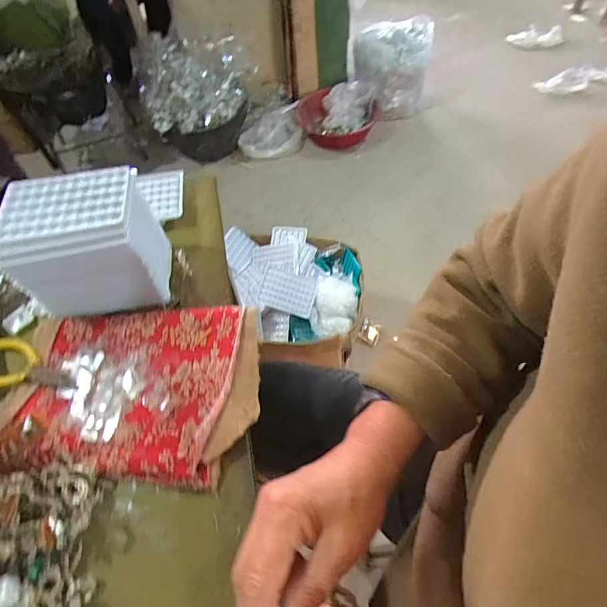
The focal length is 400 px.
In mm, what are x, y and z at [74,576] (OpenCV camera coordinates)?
(-177, 211, 314)

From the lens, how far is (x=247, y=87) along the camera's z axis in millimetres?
1741

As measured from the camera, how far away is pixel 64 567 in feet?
1.031

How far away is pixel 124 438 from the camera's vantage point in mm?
359

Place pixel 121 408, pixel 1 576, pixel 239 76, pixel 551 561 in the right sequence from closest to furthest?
pixel 551 561, pixel 1 576, pixel 121 408, pixel 239 76

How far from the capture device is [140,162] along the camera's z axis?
6.081 feet

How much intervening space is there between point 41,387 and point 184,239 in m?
0.224

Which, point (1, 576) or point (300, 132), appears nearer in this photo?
point (1, 576)

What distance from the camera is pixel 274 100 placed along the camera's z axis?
5.969 feet

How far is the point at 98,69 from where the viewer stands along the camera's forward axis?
1.375m

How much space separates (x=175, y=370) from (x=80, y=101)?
1.515 meters

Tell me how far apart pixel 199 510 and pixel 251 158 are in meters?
1.587

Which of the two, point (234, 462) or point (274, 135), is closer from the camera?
point (234, 462)

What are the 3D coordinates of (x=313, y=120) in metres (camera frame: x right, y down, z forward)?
(0.043, -0.805, 1.785)

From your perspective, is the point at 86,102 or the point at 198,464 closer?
the point at 198,464

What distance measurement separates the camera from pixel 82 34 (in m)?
1.232

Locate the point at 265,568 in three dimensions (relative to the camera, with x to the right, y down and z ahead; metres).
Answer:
(-0.022, 0.151, 0.231)

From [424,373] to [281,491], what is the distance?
130 mm

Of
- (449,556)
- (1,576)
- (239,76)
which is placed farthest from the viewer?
(239,76)

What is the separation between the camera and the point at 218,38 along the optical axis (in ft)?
4.883

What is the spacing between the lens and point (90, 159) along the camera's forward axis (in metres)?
1.747

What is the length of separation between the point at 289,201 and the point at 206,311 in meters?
1.236

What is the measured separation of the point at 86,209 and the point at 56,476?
0.774 ft
